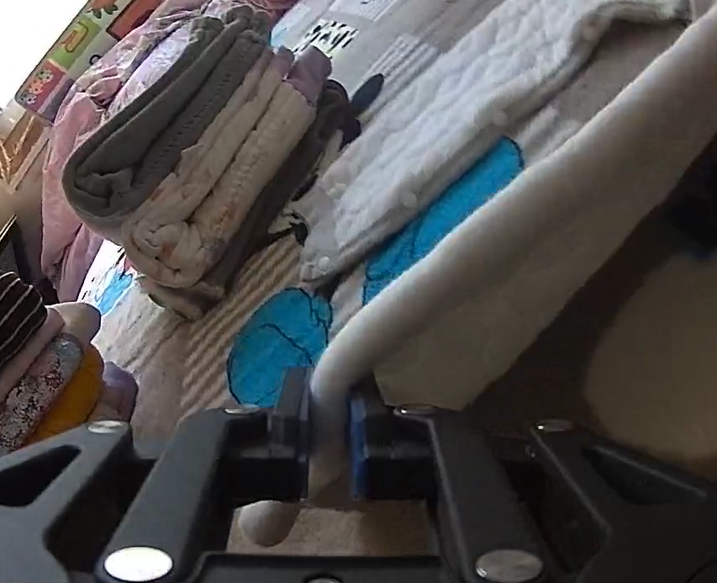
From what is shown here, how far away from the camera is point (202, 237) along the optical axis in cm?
47.3

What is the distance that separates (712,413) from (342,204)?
0.893ft

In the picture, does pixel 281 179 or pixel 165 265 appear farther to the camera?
pixel 281 179

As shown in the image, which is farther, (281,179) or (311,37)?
(311,37)

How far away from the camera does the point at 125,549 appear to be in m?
0.063

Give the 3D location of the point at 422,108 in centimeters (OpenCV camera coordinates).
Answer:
(4.1, -11.4, 38.2)

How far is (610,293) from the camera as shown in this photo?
0.206 meters

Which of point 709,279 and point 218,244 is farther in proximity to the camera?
point 218,244

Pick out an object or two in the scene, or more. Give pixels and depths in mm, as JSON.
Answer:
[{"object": "white quilted garment", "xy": [546, 20], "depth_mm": 333}]

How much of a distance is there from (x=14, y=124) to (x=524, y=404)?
6.182ft

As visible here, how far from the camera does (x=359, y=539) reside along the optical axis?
8.57 inches

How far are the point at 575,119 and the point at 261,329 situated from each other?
224 mm

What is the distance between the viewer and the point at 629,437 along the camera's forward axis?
0.168 metres

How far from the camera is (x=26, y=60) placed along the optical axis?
163.1 centimetres

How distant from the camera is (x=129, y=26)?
158.2 centimetres

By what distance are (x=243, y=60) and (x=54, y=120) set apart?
4.622 ft

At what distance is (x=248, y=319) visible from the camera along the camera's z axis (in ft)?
1.359

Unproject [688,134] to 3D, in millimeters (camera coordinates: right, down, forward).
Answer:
(81, -36, 134)
